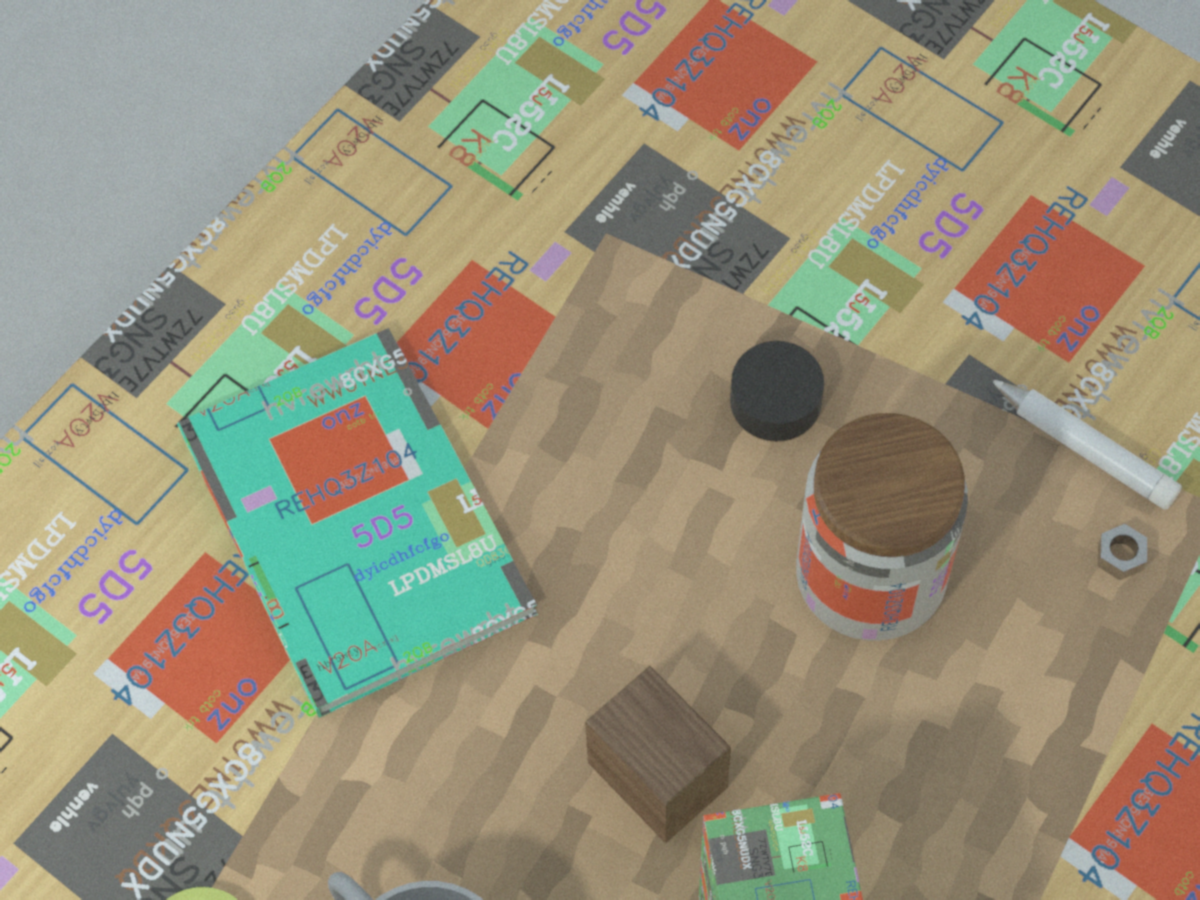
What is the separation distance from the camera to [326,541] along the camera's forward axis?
1.47 m

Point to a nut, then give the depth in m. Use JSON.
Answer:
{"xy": [1128, 540], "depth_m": 1.467}

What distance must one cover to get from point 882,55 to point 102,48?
4.175ft

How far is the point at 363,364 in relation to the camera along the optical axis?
1516 mm

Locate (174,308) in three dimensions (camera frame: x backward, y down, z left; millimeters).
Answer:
(-1552, -85, 257)

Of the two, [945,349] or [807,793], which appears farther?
[945,349]

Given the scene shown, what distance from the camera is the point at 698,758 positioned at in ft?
4.43

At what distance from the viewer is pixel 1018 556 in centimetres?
147.2

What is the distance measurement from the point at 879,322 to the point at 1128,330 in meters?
0.15

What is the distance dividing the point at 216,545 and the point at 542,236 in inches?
10.88

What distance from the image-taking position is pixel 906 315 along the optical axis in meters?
1.54

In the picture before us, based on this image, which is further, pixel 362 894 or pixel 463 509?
pixel 463 509

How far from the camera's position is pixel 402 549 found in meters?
1.46

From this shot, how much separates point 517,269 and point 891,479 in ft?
1.04

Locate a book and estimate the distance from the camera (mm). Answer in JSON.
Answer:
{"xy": [356, 521], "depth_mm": 1472}

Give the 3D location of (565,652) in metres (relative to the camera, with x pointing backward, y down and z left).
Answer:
(-1.451, 0.114, 0.019)

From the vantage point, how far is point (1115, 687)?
4.712ft

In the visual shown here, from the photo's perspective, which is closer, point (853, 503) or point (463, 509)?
point (853, 503)

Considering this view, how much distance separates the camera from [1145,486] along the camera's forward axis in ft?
4.83
